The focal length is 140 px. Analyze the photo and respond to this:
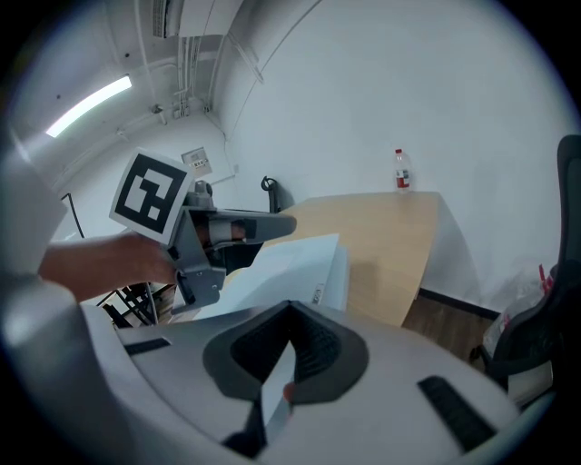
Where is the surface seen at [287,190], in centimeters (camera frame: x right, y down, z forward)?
(-5.4, -47.5, 151.0)

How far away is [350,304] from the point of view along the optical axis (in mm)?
216

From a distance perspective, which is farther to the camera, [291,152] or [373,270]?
[291,152]

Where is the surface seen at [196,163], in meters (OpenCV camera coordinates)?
(-1.793, -1.283, 2.107)

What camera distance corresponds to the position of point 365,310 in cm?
19.5

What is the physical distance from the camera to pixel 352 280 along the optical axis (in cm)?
26.6

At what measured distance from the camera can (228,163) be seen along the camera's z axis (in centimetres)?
241.3

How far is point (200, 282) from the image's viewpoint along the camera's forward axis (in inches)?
4.89

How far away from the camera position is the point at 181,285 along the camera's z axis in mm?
126

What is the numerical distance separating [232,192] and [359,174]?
8.146 feet

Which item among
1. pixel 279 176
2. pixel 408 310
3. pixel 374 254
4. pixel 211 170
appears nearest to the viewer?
pixel 408 310

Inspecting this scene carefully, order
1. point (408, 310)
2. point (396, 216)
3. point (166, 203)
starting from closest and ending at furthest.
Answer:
point (166, 203) < point (408, 310) < point (396, 216)

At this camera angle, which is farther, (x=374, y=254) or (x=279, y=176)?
(x=279, y=176)

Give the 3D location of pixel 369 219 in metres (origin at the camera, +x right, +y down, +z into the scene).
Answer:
(0.298, -0.050, 0.489)

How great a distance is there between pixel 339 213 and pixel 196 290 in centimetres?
64.6

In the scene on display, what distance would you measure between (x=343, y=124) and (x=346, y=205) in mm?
520

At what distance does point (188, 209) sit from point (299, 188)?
4.339 ft

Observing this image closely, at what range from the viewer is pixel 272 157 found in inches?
55.55

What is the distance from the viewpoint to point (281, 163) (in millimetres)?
1348

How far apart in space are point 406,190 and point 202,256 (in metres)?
0.845

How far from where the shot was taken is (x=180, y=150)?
1884 mm

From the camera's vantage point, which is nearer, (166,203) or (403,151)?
(166,203)

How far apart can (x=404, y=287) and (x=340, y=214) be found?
1.577ft
